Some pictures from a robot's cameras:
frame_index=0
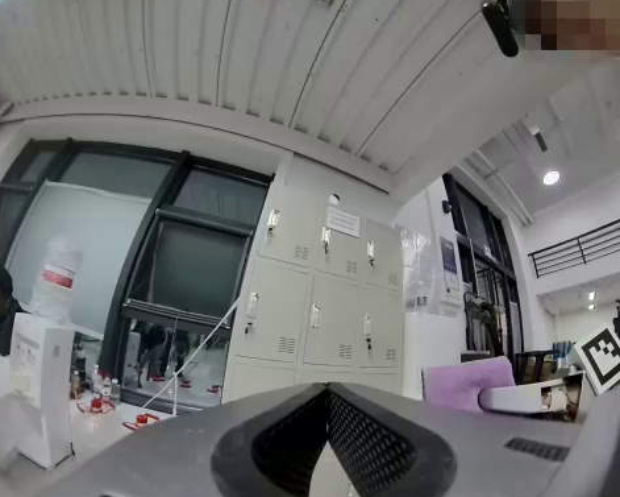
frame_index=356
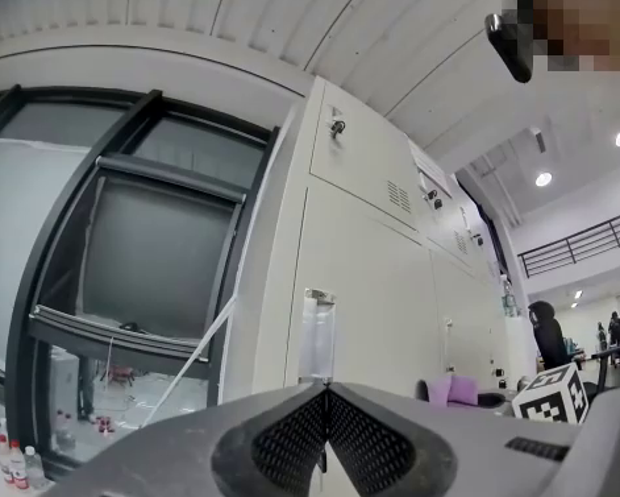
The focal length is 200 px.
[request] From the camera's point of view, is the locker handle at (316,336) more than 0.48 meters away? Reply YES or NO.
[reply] NO
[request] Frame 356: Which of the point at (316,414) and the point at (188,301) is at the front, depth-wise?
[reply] Pretty sure it's the point at (316,414).
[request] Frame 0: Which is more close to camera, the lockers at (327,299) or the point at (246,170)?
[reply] The nearer one is the lockers at (327,299).
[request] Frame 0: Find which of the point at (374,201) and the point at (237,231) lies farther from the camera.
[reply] The point at (374,201) is deeper.
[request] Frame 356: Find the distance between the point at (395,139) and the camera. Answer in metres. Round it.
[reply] Approximately 0.6 meters.
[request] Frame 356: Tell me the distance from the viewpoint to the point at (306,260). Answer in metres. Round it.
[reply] About 0.2 meters.
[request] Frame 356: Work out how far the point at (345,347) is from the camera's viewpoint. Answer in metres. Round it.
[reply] Depth: 0.2 meters.
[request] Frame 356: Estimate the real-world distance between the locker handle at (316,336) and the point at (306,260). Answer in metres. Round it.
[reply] Straight line: 0.1 meters.
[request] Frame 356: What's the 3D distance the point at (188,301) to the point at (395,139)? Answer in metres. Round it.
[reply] They're about 1.1 meters apart.
